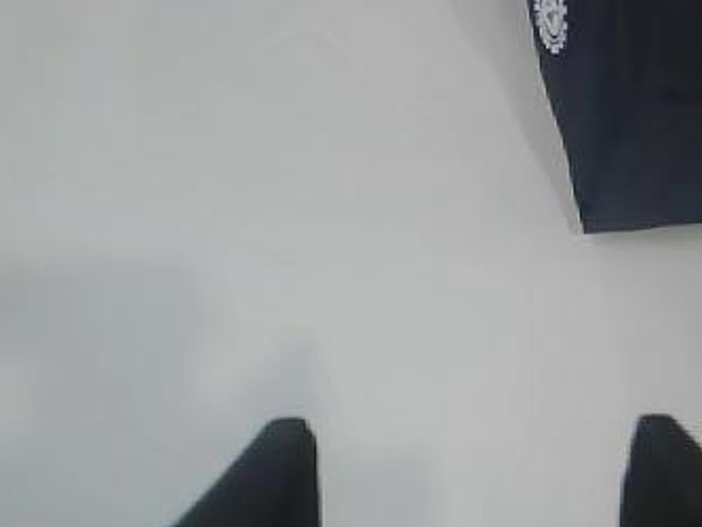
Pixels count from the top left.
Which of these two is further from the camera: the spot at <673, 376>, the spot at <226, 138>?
The spot at <226, 138> is deeper.
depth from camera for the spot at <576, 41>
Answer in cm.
The spot at <576, 41> sits about 37.3 cm away.
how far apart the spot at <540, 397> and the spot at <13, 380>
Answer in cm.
roughly 20.0 cm
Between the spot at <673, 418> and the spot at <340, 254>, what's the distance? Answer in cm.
Around 14.5 cm.
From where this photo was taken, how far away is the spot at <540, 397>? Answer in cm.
Close to 37.0 cm.
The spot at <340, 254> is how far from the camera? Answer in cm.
I'd estimate 42.0 cm.
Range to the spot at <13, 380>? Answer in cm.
Depth: 41.3 cm.
